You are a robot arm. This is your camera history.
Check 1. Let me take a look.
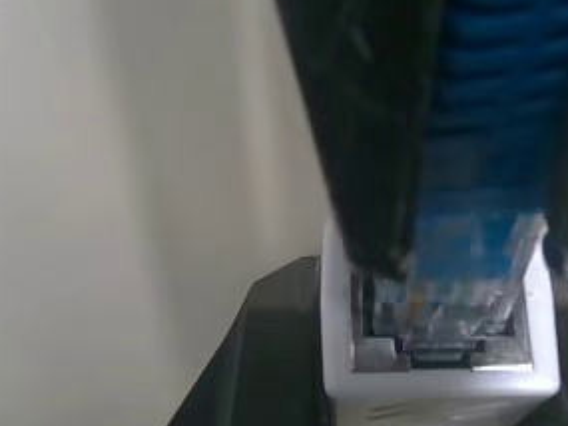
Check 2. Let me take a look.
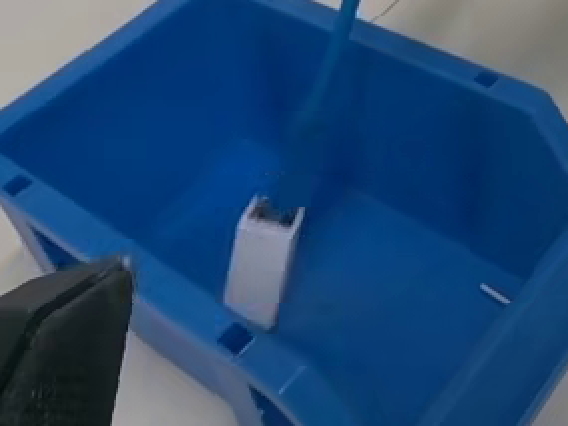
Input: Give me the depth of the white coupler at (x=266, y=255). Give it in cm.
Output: About 27.0 centimeters.
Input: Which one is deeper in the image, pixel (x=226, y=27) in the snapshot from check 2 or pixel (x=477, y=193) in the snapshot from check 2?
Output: Probably pixel (x=226, y=27) in the snapshot from check 2.
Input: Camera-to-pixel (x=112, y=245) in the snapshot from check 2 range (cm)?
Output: Close to 21.1 centimeters.
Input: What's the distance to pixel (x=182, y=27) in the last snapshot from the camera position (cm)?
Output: Roughly 28.3 centimeters.
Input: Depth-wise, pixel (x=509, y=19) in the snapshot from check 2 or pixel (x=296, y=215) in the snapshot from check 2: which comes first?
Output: Pixel (x=296, y=215) in the snapshot from check 2 is closest.
